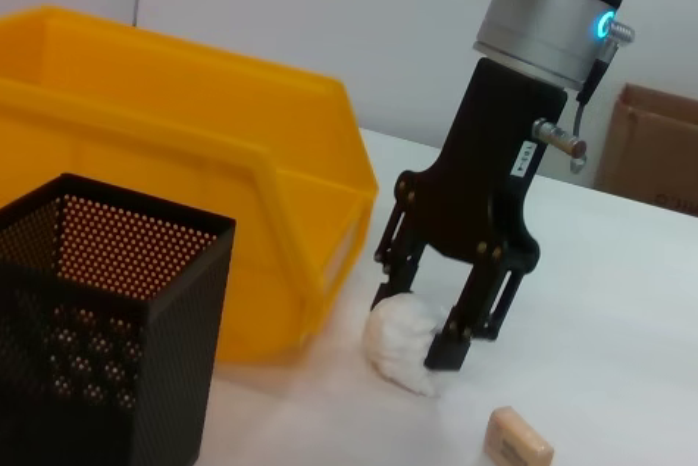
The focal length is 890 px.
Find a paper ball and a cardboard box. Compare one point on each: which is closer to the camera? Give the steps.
Paper ball: at (394, 347), depth ≈ 45.7 cm
Cardboard box: at (695, 162), depth ≈ 255.5 cm
Compare the depths: 45.7 < 255.5
Closer: paper ball
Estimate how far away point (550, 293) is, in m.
0.602
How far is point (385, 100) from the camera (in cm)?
87.4
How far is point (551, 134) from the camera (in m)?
0.411
